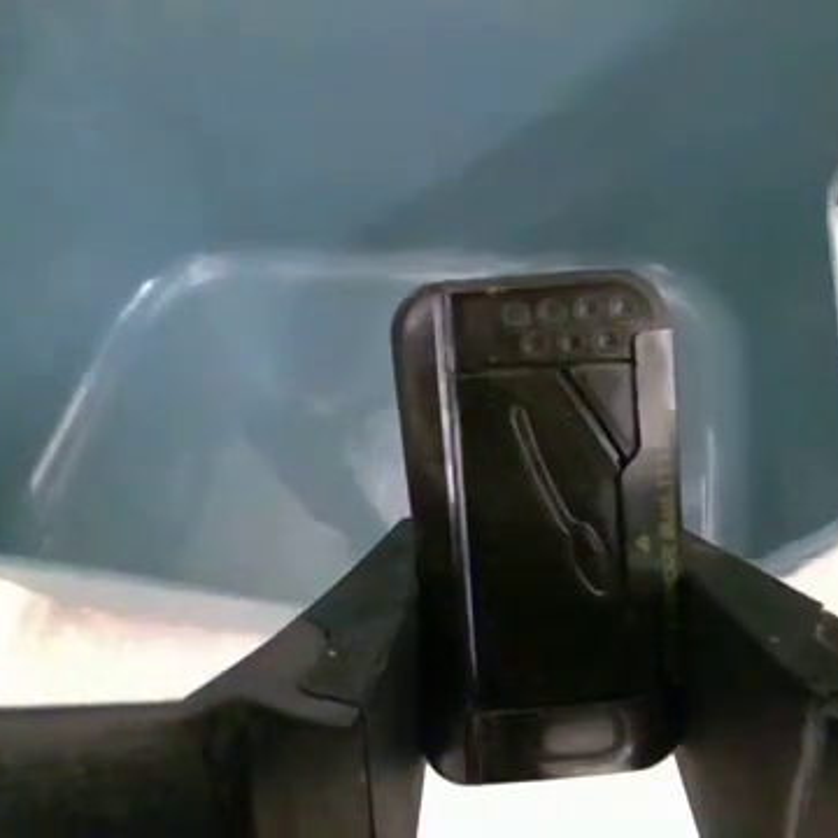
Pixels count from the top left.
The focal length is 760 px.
The estimate for the length of the flat black tin is 5.4 centimeters.
The flat black tin has a width of 2.8 centimeters.
The flat black tin sits 8.1 centimeters from the camera.
